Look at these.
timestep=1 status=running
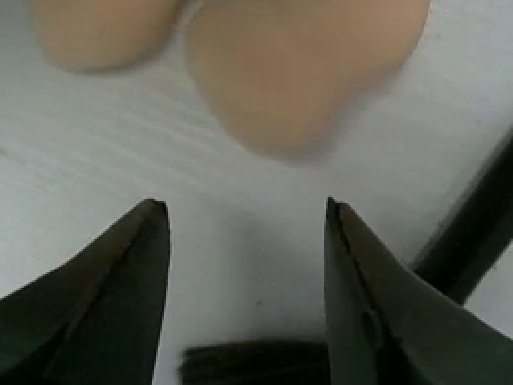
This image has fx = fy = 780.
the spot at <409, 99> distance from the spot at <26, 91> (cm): 9.6
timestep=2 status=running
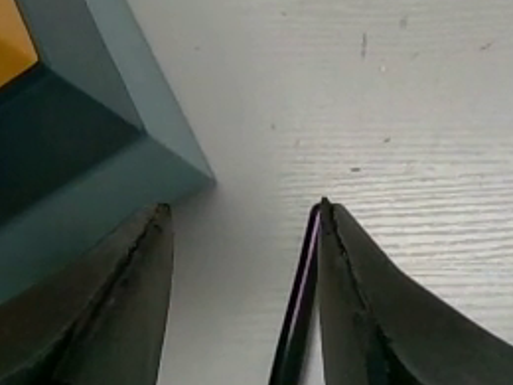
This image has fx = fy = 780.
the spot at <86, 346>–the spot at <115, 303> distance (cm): 1.4
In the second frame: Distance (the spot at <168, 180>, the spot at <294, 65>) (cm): 9.5
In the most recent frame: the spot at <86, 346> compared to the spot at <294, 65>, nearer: spot at <86, 346>
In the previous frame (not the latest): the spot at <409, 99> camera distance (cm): 18.6
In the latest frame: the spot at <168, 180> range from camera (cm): 38.6
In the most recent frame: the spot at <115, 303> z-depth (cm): 9.8
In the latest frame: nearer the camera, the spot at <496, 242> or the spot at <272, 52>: spot at <496, 242>
